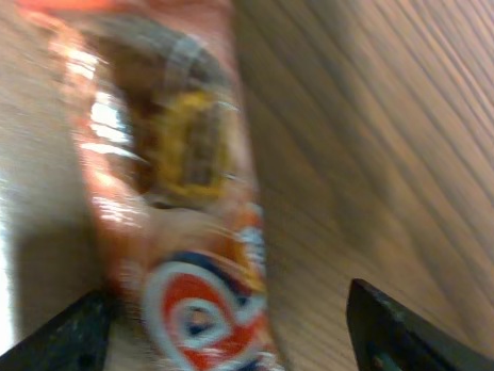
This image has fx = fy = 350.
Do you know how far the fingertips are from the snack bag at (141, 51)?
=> 7.0 cm
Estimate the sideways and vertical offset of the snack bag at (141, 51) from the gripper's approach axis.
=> left: 1.6 cm, up: 6.7 cm
